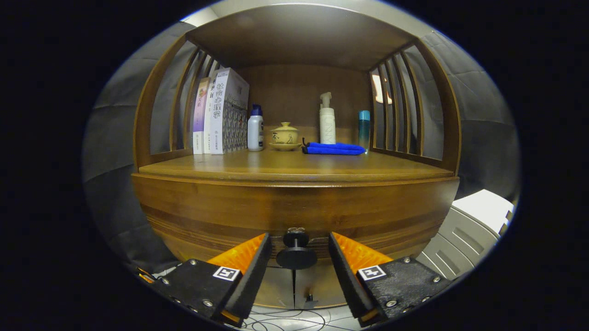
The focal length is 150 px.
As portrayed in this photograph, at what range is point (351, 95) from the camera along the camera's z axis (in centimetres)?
44.3

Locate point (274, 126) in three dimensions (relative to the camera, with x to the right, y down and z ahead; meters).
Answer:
(-0.078, -0.171, 0.470)

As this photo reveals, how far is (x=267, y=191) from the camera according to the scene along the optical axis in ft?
0.464

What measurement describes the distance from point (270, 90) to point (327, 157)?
0.366 metres

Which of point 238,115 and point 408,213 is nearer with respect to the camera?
point 408,213

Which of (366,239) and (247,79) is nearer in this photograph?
(366,239)

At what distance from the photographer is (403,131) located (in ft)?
1.002

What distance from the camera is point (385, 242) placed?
0.531ft

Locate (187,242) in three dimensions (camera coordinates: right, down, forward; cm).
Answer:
(-16.7, 12.1, 15.4)

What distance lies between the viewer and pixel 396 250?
16.6 centimetres

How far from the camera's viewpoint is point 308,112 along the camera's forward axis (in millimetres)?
461

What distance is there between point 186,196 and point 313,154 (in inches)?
10.00

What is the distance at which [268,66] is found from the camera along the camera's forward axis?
409 millimetres

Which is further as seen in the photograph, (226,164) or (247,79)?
(247,79)

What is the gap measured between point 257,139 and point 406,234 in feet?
1.274

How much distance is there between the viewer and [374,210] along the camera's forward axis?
150 millimetres

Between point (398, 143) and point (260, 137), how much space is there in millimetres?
366

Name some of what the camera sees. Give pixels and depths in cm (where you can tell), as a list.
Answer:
- wooden cabinet (152, 115)
- worktop (294, 168)
- teal tube (364, 126): 38.3 cm
- folded blue cloth (333, 148): 32.8 cm
- white spray bottle (327, 120): 38.7 cm
- blue cap (256, 111): 34.9 cm
